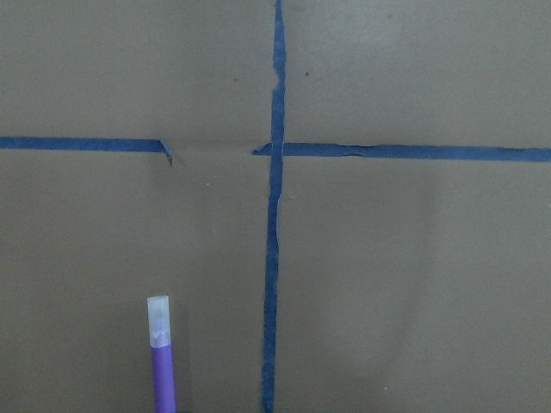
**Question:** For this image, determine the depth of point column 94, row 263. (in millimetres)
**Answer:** 315 millimetres

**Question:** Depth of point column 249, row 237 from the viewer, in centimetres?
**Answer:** 30.6 centimetres

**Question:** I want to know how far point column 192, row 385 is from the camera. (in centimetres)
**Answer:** 30.9 centimetres

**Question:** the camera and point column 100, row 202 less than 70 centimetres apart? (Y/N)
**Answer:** Y

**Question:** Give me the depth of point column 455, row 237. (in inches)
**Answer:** 11.6 inches

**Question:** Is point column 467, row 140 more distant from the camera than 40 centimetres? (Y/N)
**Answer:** N

